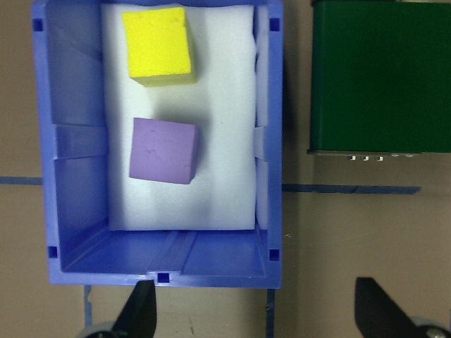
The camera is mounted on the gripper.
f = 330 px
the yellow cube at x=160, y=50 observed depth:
30cm
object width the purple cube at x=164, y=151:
6cm
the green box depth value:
31cm
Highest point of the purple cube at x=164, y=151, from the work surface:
9cm
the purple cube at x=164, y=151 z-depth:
32cm
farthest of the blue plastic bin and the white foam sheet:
the white foam sheet
